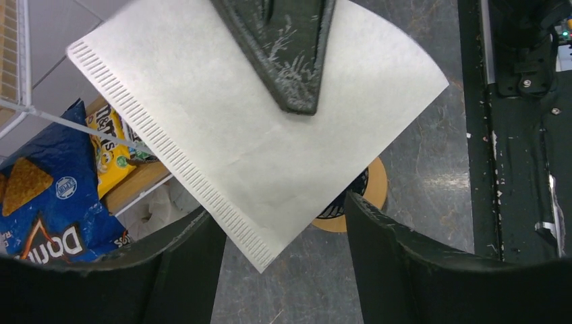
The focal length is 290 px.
**From this vantage point, how far off is the surface at (x=514, y=185)? Reply in plain English.**
The surface at (x=514, y=185) appears at a camera distance of 40.8 centimetres.

**the depth at the surface at (x=477, y=115)? Reply in plain English.**
Along the camera's viewing axis, the surface at (x=477, y=115) is 46.4 centimetres out.

**How far away does the surface at (x=320, y=133) sit from the point where this was shot? Reply in plain English.**
In this image, the depth of the surface at (x=320, y=133) is roughly 11.8 centimetres.

**From the camera's viewpoint, is the surface at (x=146, y=272) closer in than the surface at (x=129, y=119)?**
Yep.

**How far away does the surface at (x=463, y=33) sit from the point where this was shot? Reply in plain English.**
The surface at (x=463, y=33) has a depth from the camera of 49.5 centimetres.

**How far does the camera sit from the surface at (x=60, y=179)? Reply in plain English.**
The surface at (x=60, y=179) appears at a camera distance of 36.8 centimetres.

